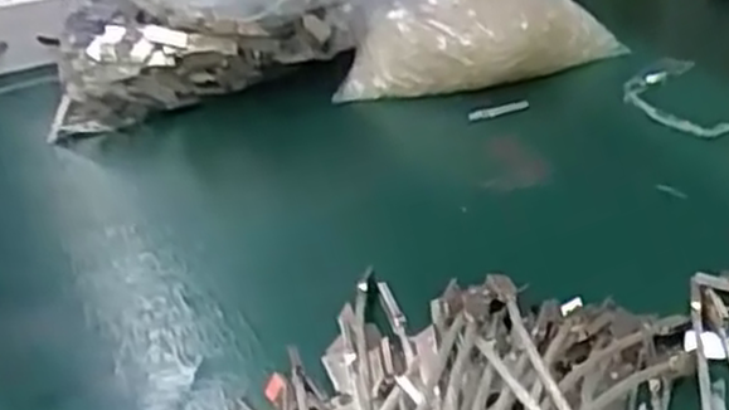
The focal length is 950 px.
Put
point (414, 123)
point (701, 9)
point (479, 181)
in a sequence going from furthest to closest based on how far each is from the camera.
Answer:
1. point (701, 9)
2. point (414, 123)
3. point (479, 181)

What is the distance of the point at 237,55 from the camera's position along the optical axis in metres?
0.81

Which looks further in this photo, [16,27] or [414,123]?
[16,27]

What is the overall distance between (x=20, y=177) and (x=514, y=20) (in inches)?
15.31

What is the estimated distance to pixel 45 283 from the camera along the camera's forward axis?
615 mm

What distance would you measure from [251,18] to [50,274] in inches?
9.87

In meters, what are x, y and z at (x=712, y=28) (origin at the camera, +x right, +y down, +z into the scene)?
(0.327, -0.168, 0.876)

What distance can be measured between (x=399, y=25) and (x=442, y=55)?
0.136 ft

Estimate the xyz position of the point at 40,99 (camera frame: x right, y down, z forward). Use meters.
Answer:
(-0.278, -0.089, 0.919)

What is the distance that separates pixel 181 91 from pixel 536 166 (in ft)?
1.05

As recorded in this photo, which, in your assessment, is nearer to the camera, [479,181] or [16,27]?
[479,181]

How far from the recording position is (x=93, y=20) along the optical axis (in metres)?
0.83

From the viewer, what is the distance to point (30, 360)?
21.53 inches

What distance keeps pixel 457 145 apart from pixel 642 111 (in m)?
0.14

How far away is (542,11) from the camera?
750 millimetres

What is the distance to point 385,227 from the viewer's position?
2.131 feet

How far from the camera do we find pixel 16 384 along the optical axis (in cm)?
53.0

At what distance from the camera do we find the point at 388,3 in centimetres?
79.5

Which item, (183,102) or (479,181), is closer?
(479,181)

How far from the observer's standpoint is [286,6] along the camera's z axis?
0.77 m

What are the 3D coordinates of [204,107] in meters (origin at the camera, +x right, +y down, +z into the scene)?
(-0.126, -0.078, 0.831)

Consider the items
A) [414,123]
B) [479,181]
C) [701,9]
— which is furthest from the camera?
[701,9]

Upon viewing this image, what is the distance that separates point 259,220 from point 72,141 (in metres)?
0.19
